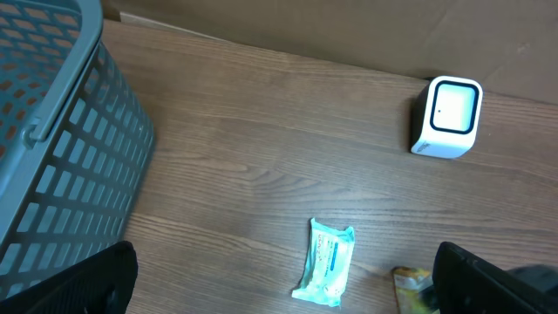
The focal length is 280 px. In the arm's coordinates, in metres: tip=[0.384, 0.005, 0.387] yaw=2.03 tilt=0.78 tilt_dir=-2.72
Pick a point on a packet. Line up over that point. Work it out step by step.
Packet: at (320, 289)
Going straight down, the gripper lands at: (269, 253)
Error right in the picture ≈ 0.079 m
Error up in the picture ≈ -0.050 m
Picture right, in the arm's axes = (cos(yaw), sin(yaw)) = (cos(2.03), sin(2.03)) = (-0.443, 0.896)
Picture up, in the arm's axes = (-sin(yaw), cos(yaw)) = (-0.896, -0.443)
Move = error right × picture right + error up × picture up = 0.079 × (-0.443, 0.896) + (-0.050) × (-0.896, -0.443) = (0.010, 0.093) m
Goal = tip + move = (0.384, 0.005) + (0.010, 0.093) = (0.394, 0.098) m
Distance to move = √(0.010² + 0.093²) = 0.094 m
Lined up before the move (within 0.02 m)? 0.094 ≥ 0.02, so no
